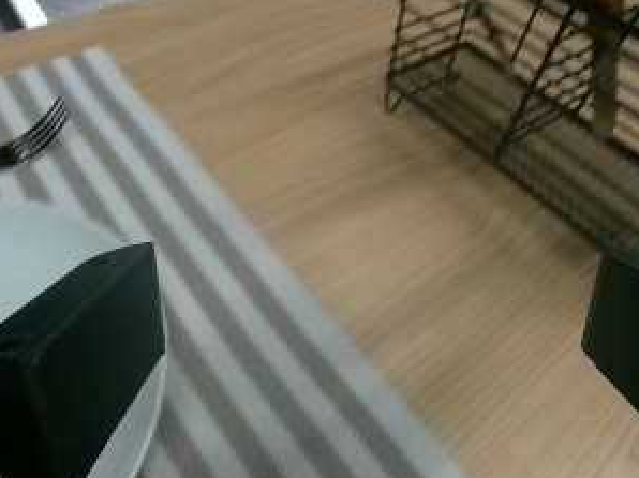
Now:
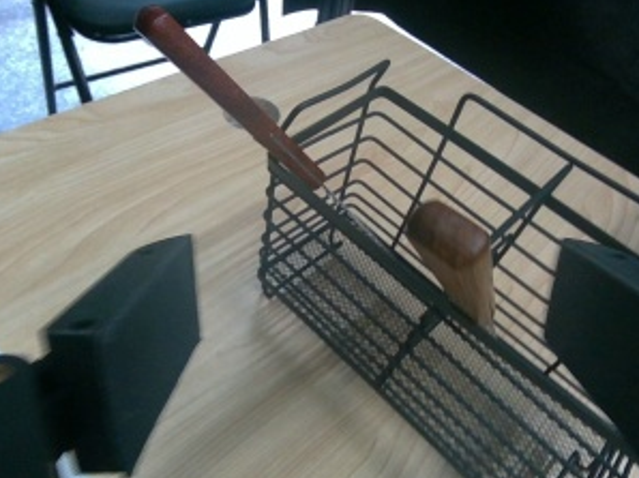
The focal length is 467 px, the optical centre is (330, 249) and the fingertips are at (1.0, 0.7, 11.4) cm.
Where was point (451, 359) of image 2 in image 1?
[568, 119]
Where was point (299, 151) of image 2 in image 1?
out of view
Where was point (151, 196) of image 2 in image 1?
[287, 37]
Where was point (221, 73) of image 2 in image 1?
out of view
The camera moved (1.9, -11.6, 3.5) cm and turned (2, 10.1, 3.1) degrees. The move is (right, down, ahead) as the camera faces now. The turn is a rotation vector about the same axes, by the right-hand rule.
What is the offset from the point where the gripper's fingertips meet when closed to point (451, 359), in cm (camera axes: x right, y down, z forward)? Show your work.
In image 1: (568, 119)
Lens distortion: small
Corrected for the turn = (568, 119) rotated by (-2, -10.1, -3.1) degrees = (464, 135)
Shift in y = 135 - 359 = -224 px
Pixels from centre = 135 - 249 = -114 px
Depth = (focal length · move down - pixels from centre · move ahead) / shift = (467 · (-11.6) - (-114) · 3.5) / (-224) = (-5417.2 - (-399)) / (-224) = -5018.2 / (-224) = 22.4 cm
Right of the camera = (x - centre x) · depth / focal length = (451 - 330) · 22.4 / 467 = 5.8 cm
Down from the camera = (y - centre y) · depth / focal length = (359 - 249) · 22.4 / 467 = 5.3 cm
Offset = (right, down, depth) - fingertips = (5.8, 5.3, 22.4) - (1.0, 0.7, 11.4) = (4.8, 4.6, 11.0) cm
Between the fingers? no
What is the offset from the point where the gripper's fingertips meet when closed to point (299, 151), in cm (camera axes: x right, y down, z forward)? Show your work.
In image 1: out of view, so can't triangulate
Depth by eye ≈ 19.2 cm
Right of the camera = (x - centre x) · depth / focal length = (299 - 330) · 19.2 / 467 = -1.3 cm
Down from the camera = (y - centre y) · depth / focal length = (151 - 249) · 19.2 / 467 = -4.0 cm
Offset = (right, down, depth) - fingertips = (-1.3, -4.0, 19.2) - (1.0, 0.7, 11.4) = (-2.3, -4.7, 7.8) cm
Between the fingers? no
